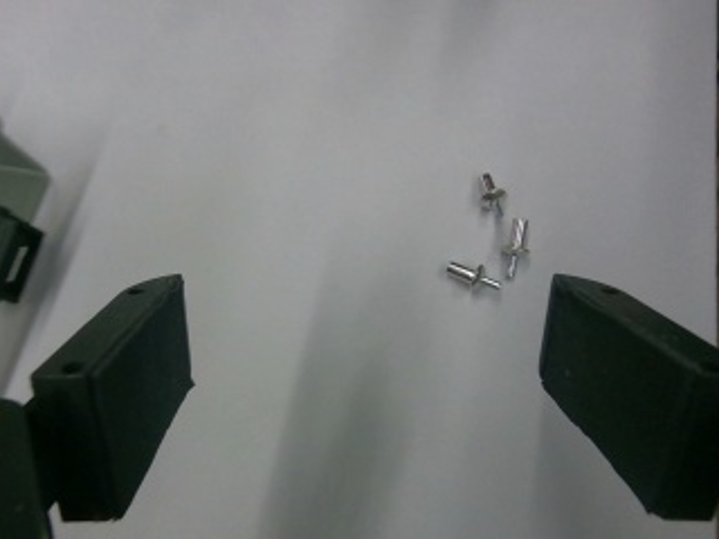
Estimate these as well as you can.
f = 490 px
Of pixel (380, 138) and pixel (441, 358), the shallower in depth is pixel (441, 358).
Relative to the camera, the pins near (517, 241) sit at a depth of 17 cm.
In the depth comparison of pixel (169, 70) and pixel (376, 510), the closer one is pixel (376, 510).
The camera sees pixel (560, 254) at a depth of 16 cm.
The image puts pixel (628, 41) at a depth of 19 cm.
